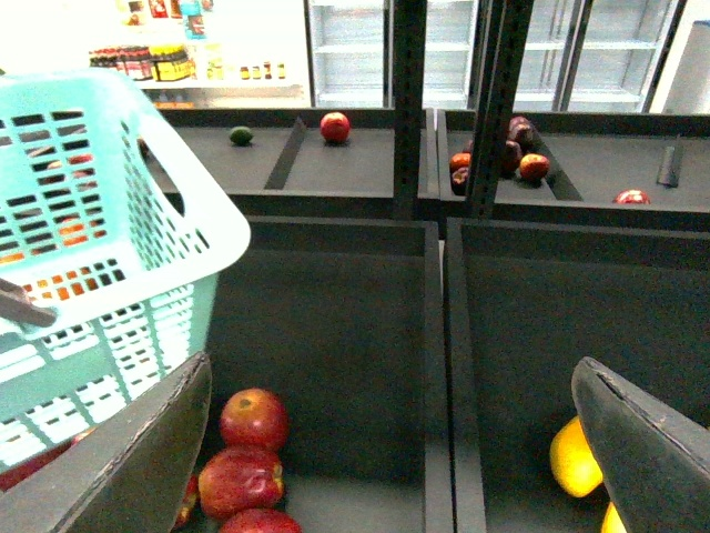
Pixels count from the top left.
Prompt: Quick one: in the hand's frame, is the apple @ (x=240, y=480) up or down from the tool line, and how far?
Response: Go 34.1 centimetres down.

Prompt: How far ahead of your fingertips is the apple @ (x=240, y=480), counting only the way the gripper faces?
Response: 20.7 centimetres ahead.

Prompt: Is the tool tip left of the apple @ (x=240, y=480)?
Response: No.

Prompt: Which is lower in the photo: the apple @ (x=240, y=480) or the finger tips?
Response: The apple @ (x=240, y=480) is lower in the photo.

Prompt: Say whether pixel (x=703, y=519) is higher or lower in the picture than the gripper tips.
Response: Pixel (x=703, y=519) is lower in the picture.

